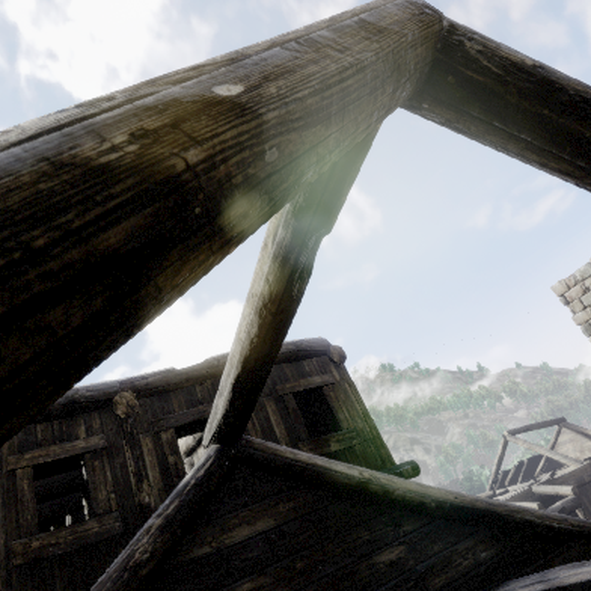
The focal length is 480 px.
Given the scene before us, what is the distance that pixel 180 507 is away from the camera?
4982 mm

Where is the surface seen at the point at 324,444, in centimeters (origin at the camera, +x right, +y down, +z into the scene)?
(51, 267, 906)

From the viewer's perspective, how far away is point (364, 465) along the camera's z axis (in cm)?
930

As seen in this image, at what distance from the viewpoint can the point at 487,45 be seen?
2183 millimetres

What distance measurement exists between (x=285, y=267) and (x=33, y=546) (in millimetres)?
5703

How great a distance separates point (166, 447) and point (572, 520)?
5803 mm

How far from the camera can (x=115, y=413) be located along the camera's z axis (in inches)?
310

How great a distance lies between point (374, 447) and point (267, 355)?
19.9ft

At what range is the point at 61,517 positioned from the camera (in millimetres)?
12864

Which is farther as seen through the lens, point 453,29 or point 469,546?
point 469,546

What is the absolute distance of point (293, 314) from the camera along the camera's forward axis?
395 centimetres

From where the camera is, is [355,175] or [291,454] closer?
[355,175]

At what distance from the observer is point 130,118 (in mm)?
865

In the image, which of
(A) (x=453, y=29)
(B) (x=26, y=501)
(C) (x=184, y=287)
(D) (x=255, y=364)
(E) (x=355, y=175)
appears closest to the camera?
(C) (x=184, y=287)

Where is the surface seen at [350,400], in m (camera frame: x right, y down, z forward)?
(1.08, 2.07, 9.93)

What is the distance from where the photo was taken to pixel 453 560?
583cm

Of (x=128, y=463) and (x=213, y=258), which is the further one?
(x=128, y=463)

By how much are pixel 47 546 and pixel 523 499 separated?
25.2m

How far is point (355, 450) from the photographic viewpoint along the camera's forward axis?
30.8ft

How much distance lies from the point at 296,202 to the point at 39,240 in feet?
7.93

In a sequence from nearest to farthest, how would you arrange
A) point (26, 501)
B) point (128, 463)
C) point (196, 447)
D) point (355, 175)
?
point (355, 175)
point (26, 501)
point (128, 463)
point (196, 447)

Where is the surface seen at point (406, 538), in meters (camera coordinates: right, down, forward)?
(1.25, 2.76, 5.79)

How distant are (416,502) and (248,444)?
7.01 ft
